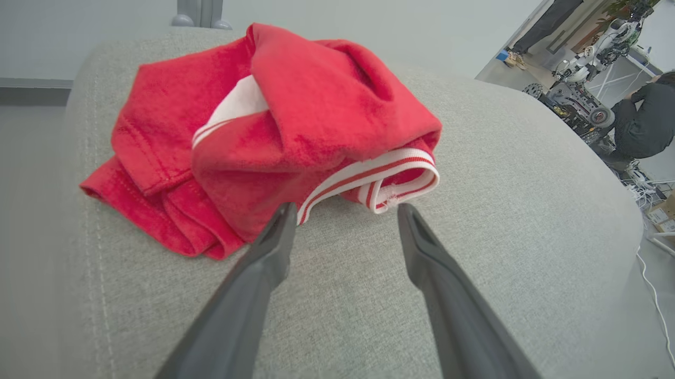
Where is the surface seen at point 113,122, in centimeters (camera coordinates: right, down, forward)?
(-16.6, -4.9, 18.7)

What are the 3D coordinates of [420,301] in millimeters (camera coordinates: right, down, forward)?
(56, 76, 174)

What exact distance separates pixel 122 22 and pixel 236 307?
61.8cm

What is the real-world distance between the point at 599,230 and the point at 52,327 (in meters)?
0.586

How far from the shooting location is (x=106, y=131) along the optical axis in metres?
0.184

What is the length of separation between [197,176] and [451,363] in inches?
4.88

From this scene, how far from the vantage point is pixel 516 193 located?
12.35 inches

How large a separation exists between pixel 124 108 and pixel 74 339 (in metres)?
0.131

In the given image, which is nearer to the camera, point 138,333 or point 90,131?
point 138,333

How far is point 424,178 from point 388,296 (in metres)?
0.080

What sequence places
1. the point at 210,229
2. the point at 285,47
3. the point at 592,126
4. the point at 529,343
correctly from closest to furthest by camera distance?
the point at 285,47 < the point at 210,229 < the point at 529,343 < the point at 592,126

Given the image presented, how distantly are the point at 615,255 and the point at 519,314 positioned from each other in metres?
0.272

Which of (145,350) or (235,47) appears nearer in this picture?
(145,350)

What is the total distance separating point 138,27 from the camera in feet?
1.517

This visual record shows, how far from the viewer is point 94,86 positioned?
20.9 centimetres

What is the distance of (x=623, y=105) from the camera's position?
1.753m

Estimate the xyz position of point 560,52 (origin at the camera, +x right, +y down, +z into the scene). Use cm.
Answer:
(280.6, -171.5, 312.0)

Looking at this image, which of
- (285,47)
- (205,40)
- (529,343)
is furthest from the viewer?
(205,40)

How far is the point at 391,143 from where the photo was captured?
0.107m

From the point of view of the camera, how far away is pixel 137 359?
0.122 meters

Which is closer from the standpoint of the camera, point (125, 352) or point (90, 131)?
point (125, 352)

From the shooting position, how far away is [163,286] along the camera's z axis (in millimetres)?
136

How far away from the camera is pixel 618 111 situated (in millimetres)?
1778
